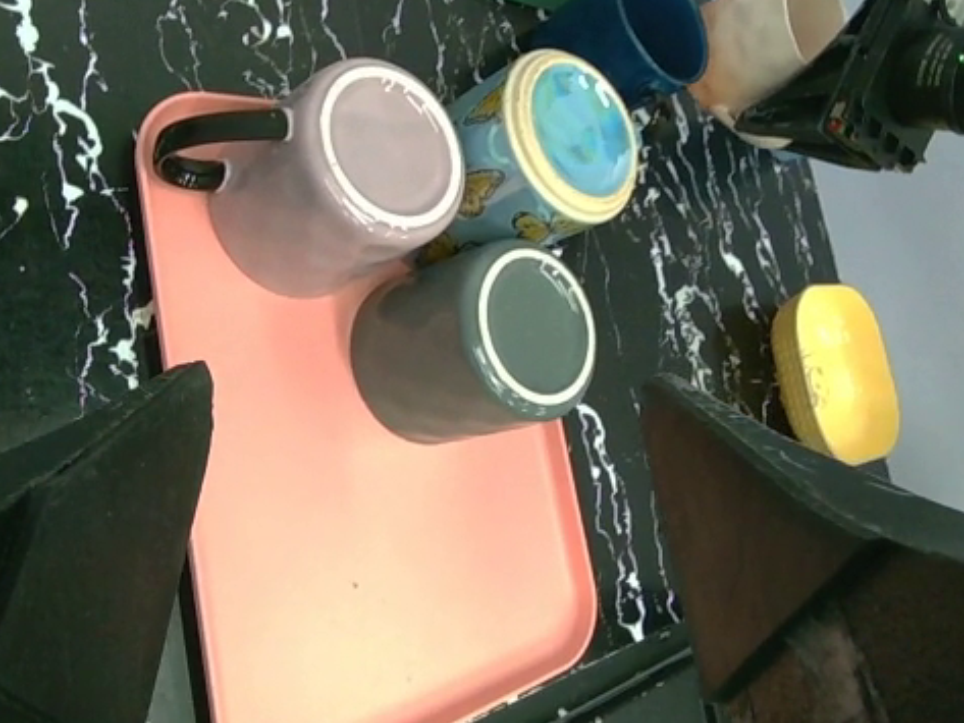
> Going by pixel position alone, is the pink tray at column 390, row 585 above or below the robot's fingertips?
below
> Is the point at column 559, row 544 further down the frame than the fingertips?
yep
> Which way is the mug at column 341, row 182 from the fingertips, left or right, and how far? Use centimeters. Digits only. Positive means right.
-3.7
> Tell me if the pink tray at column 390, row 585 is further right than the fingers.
nope
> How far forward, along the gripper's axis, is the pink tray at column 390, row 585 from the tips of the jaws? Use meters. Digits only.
0.053
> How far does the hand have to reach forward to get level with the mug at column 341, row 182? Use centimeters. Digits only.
14.7
